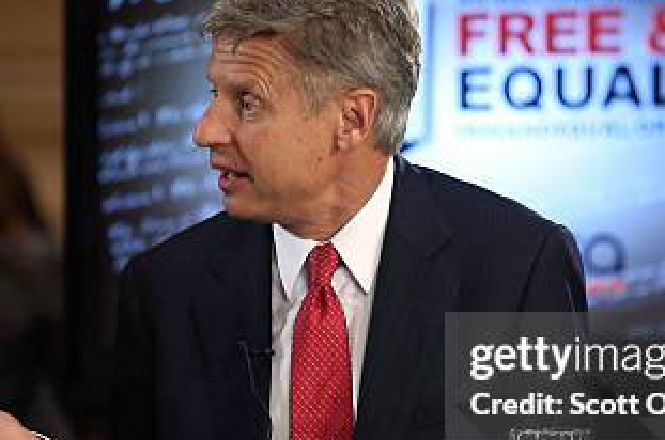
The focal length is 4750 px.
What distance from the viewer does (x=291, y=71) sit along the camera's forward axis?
523 centimetres

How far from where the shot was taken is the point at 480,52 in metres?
7.13

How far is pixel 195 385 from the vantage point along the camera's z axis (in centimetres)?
535

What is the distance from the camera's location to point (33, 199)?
9.49m

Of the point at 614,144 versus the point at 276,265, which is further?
the point at 614,144

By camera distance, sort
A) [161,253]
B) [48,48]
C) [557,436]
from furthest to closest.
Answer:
[48,48] → [161,253] → [557,436]

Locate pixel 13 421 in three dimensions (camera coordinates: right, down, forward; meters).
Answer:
(-0.33, 0.21, 4.85)

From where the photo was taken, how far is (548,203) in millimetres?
7168

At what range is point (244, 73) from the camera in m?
5.23

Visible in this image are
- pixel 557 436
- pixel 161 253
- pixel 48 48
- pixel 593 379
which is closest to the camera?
pixel 557 436

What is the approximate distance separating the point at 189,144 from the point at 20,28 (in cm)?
488

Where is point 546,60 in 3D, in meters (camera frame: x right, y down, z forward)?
(0.32, -0.24, 7.12)

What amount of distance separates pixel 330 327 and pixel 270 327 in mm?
92

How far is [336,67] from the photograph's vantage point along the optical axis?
524 centimetres

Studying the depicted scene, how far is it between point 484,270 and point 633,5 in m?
1.79

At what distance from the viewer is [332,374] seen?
17.3 ft

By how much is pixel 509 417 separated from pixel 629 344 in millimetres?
1574

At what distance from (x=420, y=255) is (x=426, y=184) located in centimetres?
20

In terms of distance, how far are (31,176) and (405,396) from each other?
6567mm

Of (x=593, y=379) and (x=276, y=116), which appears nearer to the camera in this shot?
(x=276, y=116)

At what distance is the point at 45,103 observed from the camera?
11.8m

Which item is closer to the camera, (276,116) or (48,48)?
(276,116)

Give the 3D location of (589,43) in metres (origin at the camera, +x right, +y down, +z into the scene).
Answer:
(0.38, -0.26, 7.11)
